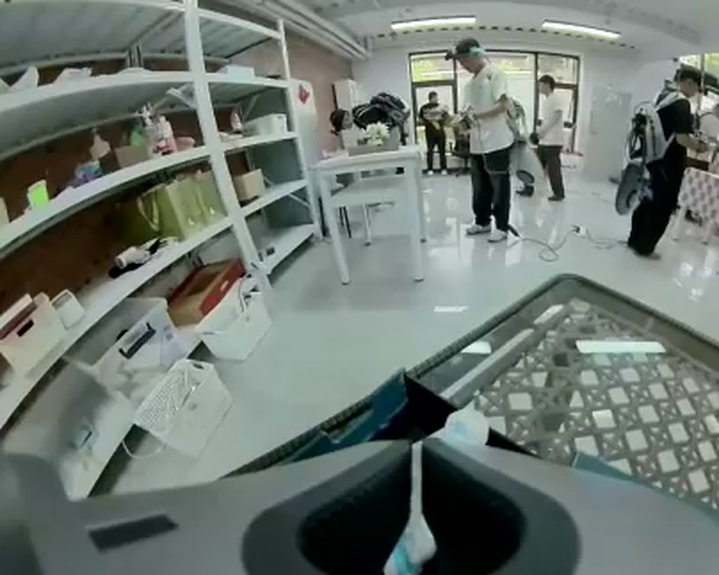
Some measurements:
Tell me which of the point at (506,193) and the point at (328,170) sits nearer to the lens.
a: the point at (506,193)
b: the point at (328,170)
b
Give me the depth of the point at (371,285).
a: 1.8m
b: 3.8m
a
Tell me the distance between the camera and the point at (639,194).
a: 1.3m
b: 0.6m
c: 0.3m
a
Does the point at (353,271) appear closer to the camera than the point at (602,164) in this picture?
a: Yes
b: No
a
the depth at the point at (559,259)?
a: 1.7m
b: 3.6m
a
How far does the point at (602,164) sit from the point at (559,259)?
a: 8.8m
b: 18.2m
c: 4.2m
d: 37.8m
c
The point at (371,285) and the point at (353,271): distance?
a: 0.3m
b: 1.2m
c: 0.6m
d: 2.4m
a
